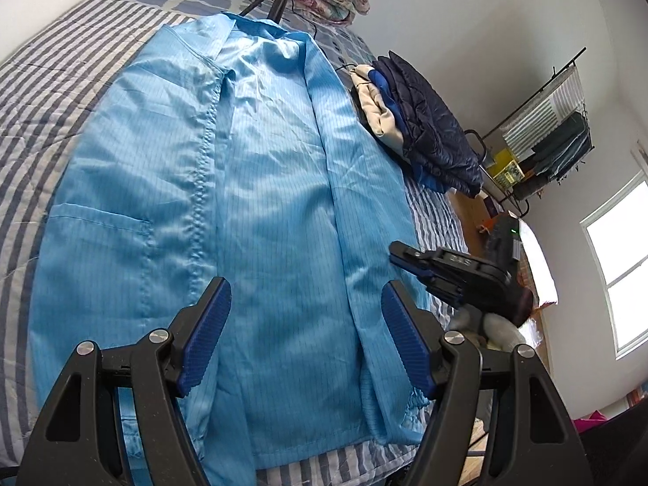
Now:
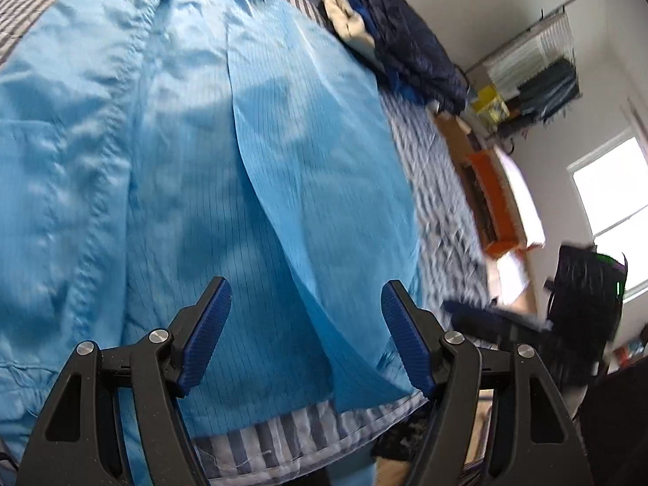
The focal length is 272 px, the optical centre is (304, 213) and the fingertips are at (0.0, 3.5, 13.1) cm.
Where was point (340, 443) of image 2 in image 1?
[360, 478]
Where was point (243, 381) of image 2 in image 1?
[295, 428]
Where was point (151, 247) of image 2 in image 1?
[233, 334]
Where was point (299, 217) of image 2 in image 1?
[343, 309]
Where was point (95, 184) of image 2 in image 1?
[187, 283]
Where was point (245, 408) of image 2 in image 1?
[295, 448]
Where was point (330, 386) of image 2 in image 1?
[358, 433]
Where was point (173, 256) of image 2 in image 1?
[251, 342]
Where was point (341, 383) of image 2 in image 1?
[368, 431]
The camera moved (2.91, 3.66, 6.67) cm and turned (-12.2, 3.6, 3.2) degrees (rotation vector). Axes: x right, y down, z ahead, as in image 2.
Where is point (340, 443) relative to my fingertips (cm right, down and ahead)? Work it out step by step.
In image 1: (360, 478)
Lens distortion: too large to triangulate
Depth by eye ~ 16.3 cm
Right of the camera ~ 3.0 cm
Down from the camera ~ 19.0 cm
Offset = (right, down, depth) - fingertips = (3.0, 19.0, 16.3) - (0.0, 3.5, 13.1) = (3.0, 15.5, 3.2) cm
Would closing now pinch that exact spot? no
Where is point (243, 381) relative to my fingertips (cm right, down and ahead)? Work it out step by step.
In image 1: (295, 428)
Lens distortion: too large to triangulate
Depth by eye ~ 14.7 cm
Right of the camera ~ -3.9 cm
Down from the camera ~ 10.8 cm
Offset = (right, down, depth) - fingertips = (-3.9, 10.8, 14.7) - (0.0, 3.5, 13.1) = (-3.9, 7.3, 1.6) cm
Would closing now pinch that exact spot? no
